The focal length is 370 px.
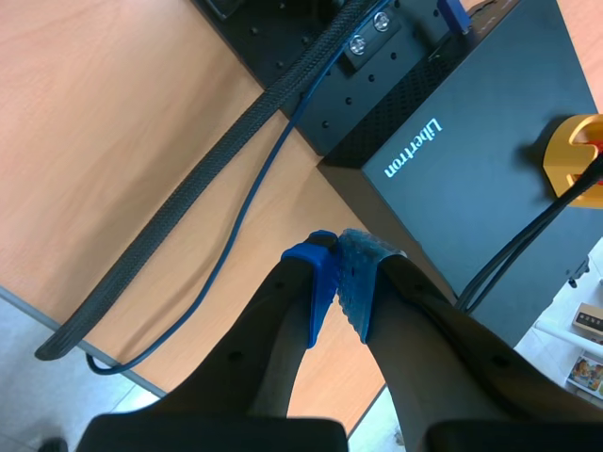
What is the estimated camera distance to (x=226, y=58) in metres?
0.285

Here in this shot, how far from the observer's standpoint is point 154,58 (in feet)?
0.872

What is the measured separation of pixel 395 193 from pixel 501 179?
0.107 meters

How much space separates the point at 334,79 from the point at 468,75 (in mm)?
105

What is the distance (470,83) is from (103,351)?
0.352 m

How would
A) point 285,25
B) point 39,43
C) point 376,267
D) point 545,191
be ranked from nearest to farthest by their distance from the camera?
point 376,267
point 39,43
point 285,25
point 545,191

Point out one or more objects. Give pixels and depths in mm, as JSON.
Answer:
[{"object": "black box", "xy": [471, 160], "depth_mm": 293}]

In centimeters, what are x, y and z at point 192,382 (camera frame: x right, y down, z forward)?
(-1.9, 2.5, 6.3)

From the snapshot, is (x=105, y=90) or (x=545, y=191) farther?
(x=545, y=191)

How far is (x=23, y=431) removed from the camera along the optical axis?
929 mm

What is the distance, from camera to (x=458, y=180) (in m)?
0.292

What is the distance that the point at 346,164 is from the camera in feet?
0.927

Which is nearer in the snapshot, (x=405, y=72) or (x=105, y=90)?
(x=105, y=90)

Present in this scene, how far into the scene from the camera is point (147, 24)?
260 mm

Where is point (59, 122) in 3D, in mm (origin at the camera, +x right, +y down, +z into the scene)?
(-167, -76, 251)

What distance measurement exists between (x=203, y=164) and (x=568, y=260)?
0.362 metres

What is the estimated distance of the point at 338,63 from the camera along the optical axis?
1.014 feet

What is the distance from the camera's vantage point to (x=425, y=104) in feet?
0.881
